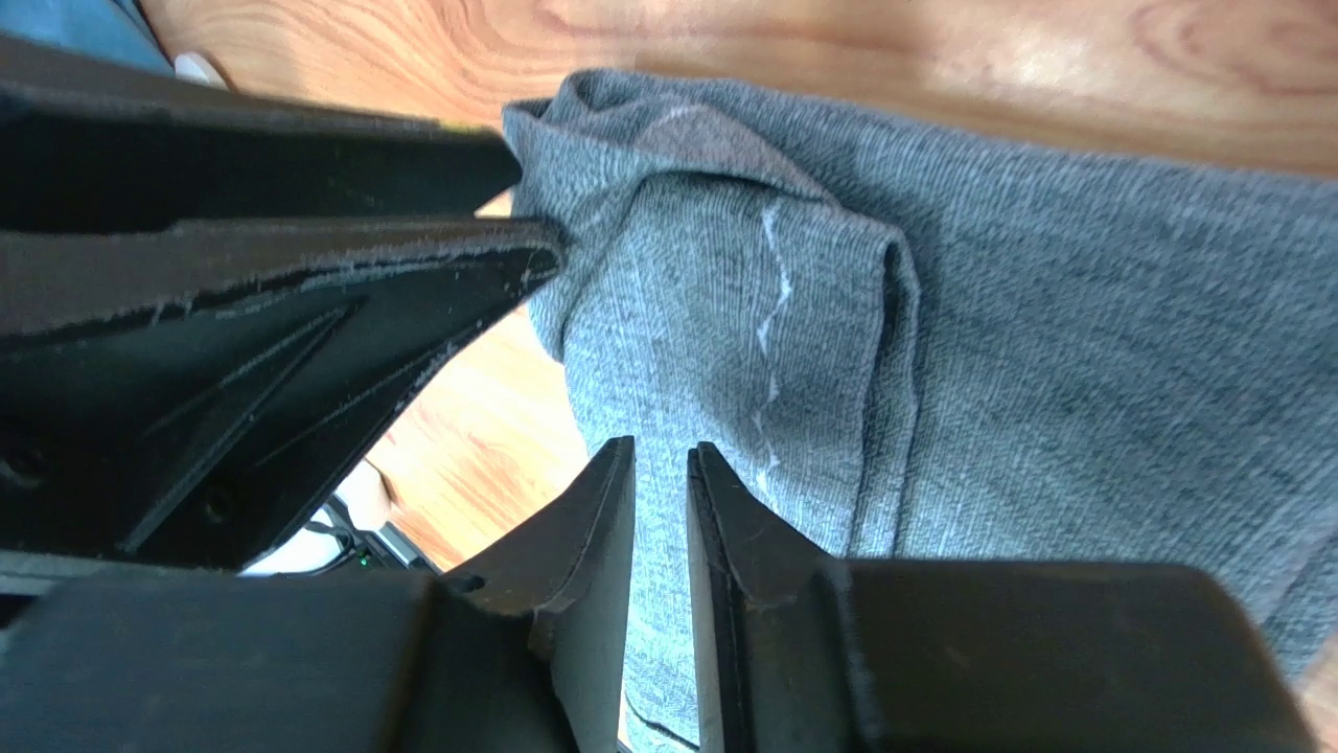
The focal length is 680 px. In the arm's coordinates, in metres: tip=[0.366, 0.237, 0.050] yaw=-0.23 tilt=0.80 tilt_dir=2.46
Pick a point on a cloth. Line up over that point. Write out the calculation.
Cloth: pixel (987, 336)
Where the gripper would land: (698, 423)
Error right in the picture ≈ 0.054 m
Error up in the picture ≈ 0.039 m
Picture right, in the arm's axes = (cos(yaw), sin(yaw)) = (cos(-0.23), sin(-0.23)) = (0.974, -0.228)
Picture up, in the arm's axes = (-sin(yaw), cos(yaw)) = (0.228, 0.974)
Move = error right × picture right + error up × picture up = 0.054 × (0.974, -0.228) + 0.039 × (0.228, 0.974) = (0.061, 0.026) m
Target = tip + move = (0.366, 0.237) + (0.061, 0.026) = (0.427, 0.263) m
Length of the move = √(0.061² + 0.026²) = 0.066 m
Lined up to begin with (within 0.02 m)? 0.066 ≥ 0.02, so no
